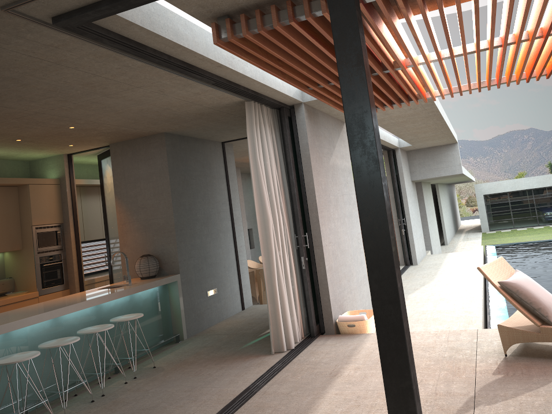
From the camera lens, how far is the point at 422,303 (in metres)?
9.12

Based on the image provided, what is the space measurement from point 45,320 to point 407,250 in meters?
10.8

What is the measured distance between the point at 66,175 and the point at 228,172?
267 cm

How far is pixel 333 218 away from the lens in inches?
281

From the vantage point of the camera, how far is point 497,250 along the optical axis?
14955 mm

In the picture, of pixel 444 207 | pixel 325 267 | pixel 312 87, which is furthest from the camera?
pixel 444 207

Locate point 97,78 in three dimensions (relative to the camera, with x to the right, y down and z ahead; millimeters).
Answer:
(-1586, -1136, 4455)

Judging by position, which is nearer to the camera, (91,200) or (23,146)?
(23,146)

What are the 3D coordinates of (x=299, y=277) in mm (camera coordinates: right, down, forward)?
(307, 896, 6636)

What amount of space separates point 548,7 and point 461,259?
1102 centimetres

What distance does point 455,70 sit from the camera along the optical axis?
508 centimetres

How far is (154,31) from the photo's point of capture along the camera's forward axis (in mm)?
3555

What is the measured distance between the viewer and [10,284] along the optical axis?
765cm

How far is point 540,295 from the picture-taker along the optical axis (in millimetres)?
4818

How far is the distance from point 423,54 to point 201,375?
3879 millimetres

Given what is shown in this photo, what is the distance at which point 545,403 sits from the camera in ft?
12.3

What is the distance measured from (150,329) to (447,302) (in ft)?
16.5

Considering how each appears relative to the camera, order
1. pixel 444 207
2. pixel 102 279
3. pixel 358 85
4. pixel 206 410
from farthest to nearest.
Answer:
1. pixel 444 207
2. pixel 102 279
3. pixel 206 410
4. pixel 358 85

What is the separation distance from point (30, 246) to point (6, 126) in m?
2.43

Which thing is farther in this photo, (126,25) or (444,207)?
(444,207)

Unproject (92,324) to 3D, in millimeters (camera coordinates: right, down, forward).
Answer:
(-2081, 1319, 5913)

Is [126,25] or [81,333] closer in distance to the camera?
[126,25]

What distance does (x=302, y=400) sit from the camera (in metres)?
4.45
